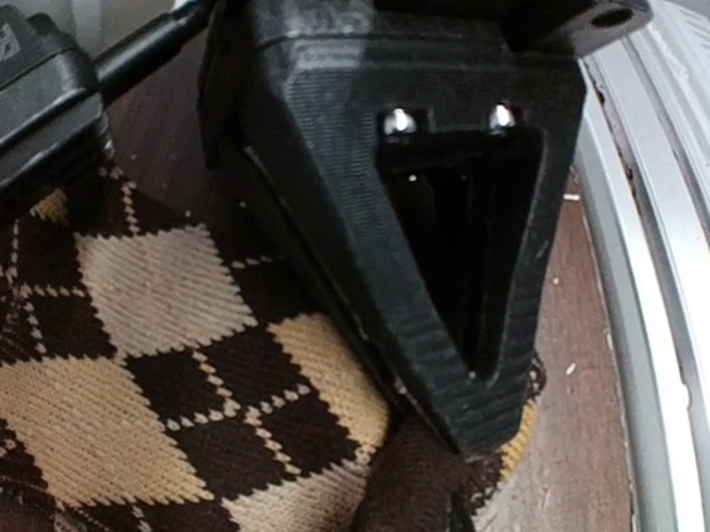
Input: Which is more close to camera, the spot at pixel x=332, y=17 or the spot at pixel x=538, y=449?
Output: the spot at pixel x=332, y=17
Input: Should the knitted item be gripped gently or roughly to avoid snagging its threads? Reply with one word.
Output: Gently
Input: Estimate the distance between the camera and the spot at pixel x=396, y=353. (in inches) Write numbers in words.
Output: three inches
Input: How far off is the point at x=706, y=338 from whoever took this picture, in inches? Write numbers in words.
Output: five inches
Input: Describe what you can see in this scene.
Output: A black plastic gripper part with a triangular opening and two shiny screws is pressed against a brown, tan and cream argyle knit. Beneath them is a reddish-brown surface with a few pale specks, and a curved silvery-white edge runs down the right side. Another black part pokes in at the upper left.
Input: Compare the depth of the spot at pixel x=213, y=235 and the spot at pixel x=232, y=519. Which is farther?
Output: the spot at pixel x=213, y=235
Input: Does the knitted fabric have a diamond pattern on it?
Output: Yes, the knitted fabric has a pattern of diamonds.
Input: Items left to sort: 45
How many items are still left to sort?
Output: There are 45 items left to sort.
